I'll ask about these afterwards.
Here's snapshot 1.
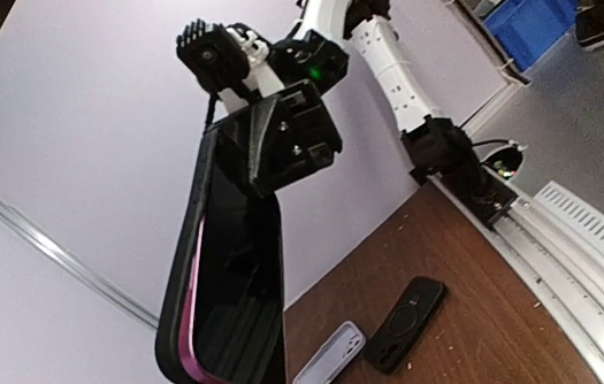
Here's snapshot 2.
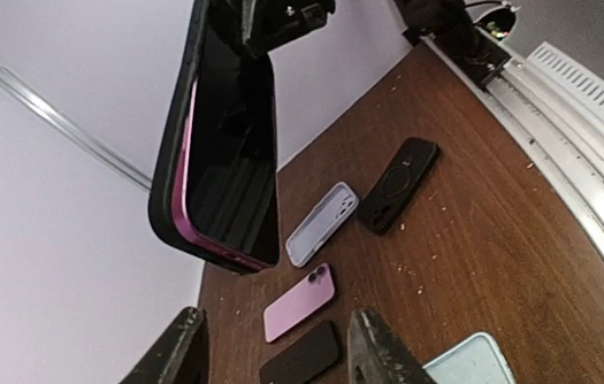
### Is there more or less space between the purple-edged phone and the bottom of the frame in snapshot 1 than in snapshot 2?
Less.

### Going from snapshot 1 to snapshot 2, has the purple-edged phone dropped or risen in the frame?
Risen.

